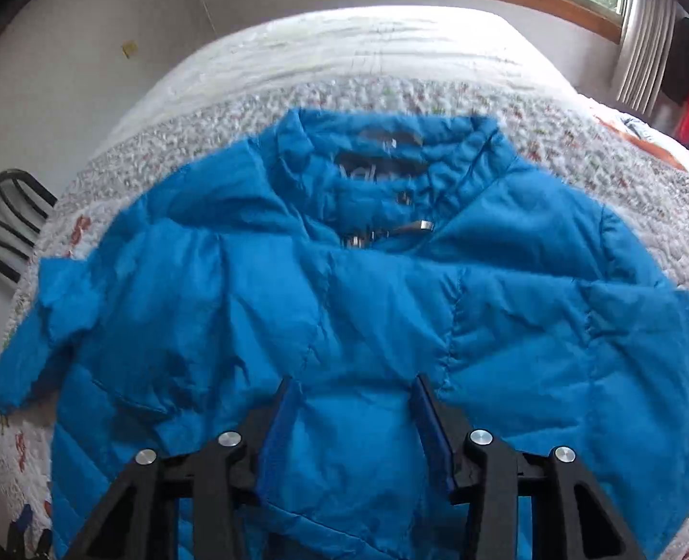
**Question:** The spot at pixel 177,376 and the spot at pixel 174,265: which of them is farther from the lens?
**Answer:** spot at pixel 174,265

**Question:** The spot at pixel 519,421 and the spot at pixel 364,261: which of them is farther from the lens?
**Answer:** spot at pixel 364,261

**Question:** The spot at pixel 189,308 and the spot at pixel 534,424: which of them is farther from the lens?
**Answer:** spot at pixel 189,308

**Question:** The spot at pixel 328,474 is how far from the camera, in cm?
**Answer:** 10.3

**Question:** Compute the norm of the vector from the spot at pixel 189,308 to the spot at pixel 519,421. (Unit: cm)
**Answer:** 15.7

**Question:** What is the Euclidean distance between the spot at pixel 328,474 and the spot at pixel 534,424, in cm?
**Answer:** 9.2

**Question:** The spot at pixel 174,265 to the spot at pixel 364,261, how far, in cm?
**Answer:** 9.8

